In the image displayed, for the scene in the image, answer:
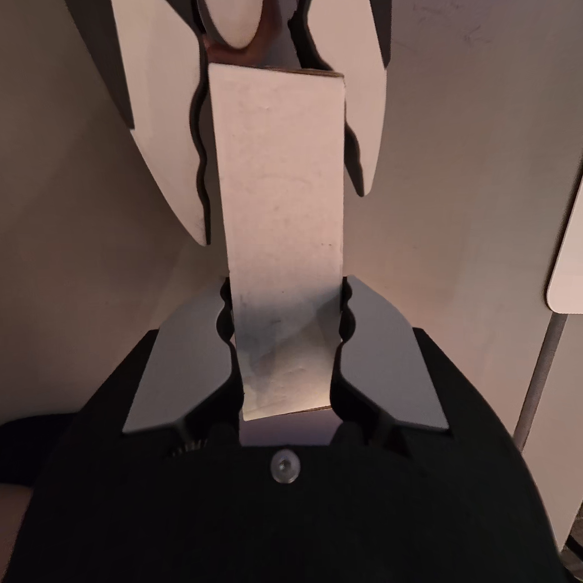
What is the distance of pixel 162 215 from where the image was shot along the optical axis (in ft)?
0.633

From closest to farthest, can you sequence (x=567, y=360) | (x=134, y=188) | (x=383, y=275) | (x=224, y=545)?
(x=224, y=545), (x=134, y=188), (x=383, y=275), (x=567, y=360)

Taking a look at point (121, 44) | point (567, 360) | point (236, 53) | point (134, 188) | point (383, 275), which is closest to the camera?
point (121, 44)

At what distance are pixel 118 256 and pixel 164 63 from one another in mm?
148

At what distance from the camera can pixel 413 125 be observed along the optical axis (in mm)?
212

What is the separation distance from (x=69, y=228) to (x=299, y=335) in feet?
0.628

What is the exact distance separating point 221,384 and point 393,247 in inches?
8.35

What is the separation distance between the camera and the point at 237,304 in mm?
111

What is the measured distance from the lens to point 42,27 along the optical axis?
6.13 inches

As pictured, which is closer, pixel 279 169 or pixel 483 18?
pixel 279 169

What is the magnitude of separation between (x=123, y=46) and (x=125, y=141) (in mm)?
114

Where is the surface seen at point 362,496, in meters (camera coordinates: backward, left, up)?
(-0.046, -0.013, -0.038)

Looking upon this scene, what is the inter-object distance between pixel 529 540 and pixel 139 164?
247 millimetres

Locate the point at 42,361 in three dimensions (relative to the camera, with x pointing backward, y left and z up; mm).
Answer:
(-201, 201, -57)

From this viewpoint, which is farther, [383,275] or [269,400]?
[383,275]

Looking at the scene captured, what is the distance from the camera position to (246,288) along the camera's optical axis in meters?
0.109

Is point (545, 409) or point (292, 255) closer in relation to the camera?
point (292, 255)

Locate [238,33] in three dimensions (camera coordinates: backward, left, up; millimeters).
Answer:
(-108, 23, 111)

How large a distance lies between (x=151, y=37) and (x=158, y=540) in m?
0.138

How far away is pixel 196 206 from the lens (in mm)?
116

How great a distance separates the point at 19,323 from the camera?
19.1 cm

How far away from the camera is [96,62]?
3.34 inches

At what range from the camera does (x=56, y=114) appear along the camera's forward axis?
167mm
